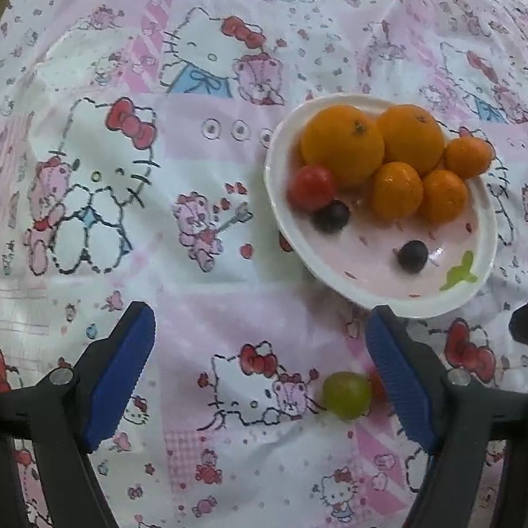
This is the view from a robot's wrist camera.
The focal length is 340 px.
[request] The red tomato at <310, 192> stays put; if you carried the Hello Kitty cloth at <158, 39> there, would you move it right or left across the image?
[reply] right
[request] The Hello Kitty cloth at <158, 39>: which way does the green fruit at <346, 391> have to move to get there, right or left?
[reply] left
[request] Looking at the picture, is the red tomato at <310, 192> down or up from the Hello Kitty cloth at <158, 39>? Just say which.
[reply] down
